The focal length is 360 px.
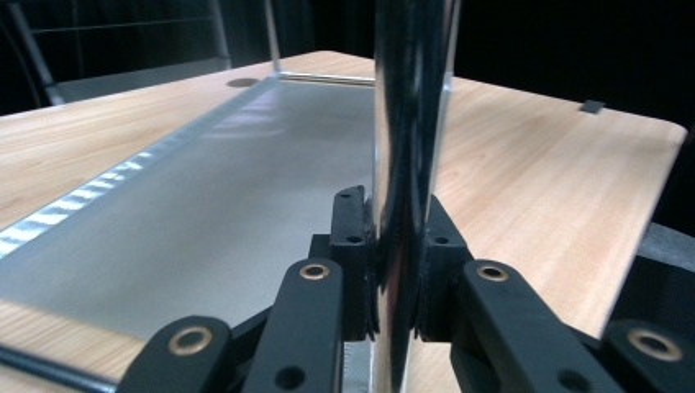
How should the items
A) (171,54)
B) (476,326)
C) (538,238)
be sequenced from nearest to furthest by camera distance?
1. (476,326)
2. (538,238)
3. (171,54)

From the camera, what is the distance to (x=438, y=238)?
0.267 ft

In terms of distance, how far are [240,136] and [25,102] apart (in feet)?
5.071

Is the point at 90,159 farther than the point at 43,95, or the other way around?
the point at 43,95

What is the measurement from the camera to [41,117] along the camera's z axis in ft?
1.398

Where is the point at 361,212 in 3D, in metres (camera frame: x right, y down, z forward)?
(0.003, 0.004, 0.095)

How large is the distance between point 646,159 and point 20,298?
49.3 centimetres

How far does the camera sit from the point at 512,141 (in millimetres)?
369

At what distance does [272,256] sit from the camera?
225 mm

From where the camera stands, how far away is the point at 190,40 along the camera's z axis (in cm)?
177.6

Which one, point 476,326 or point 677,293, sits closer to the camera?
point 476,326

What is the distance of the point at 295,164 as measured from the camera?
12.82 inches

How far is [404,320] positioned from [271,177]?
9.61 inches

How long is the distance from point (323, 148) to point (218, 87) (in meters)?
0.264

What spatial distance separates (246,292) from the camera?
0.200m

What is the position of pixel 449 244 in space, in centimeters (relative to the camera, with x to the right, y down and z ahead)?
(2.2, 1.0, 7.8)

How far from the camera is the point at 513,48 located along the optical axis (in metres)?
1.036
